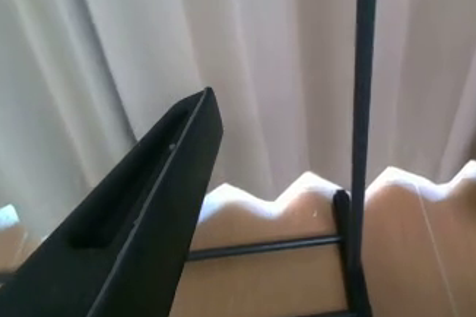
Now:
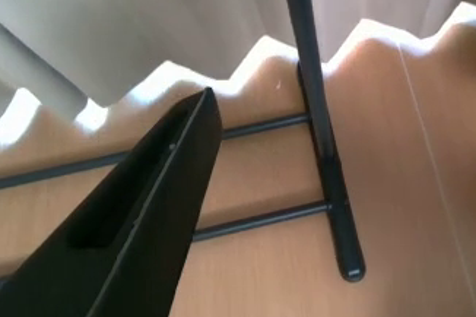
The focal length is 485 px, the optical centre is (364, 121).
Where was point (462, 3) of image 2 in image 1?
[470, 161]
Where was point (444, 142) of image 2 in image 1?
[457, 271]
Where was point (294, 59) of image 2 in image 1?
[330, 191]
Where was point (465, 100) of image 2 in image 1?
[475, 237]
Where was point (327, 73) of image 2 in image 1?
hidden
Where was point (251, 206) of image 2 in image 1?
[281, 313]
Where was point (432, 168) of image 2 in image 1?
[446, 292]
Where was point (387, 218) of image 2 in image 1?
out of view
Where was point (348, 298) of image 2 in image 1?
out of view
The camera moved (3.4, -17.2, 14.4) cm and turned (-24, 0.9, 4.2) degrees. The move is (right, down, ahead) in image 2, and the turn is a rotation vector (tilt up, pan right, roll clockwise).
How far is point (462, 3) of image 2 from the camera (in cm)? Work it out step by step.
Match in image 1: (470, 161)
Lens distortion: small
Without the rotation = (470, 161) rotated by (24, -0.9, -4.2) degrees = (463, -57)
Shift in y = -57 - 3 = -60 px
Pixels from centre = -57 - 121 = -178 px
Depth = (focal length * move down - pixels from centre * move ahead) / shift = (485 * (-17.2) - (-178) * 14.4) / (-60) = (-8342 - (-2563.2)) / (-60) = -5778.8 / (-60) = 96.3 cm
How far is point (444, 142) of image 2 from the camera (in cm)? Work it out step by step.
Match in image 1: (457, 271)
Lens distortion: small
Without the rotation = (457, 271) rotated by (24, -0.9, -4.2) degrees = (449, 56)
Shift in y = 56 - 142 = -86 px
Pixels from centre = 56 - 121 = -65 px
Depth = (focal length * move down - pixels from centre * move ahead) / shift = (485 * (-17.2) - (-65) * 14.4) / (-86) = (-8342 - (-936)) / (-86) = -7406 / (-86) = 86.1 cm
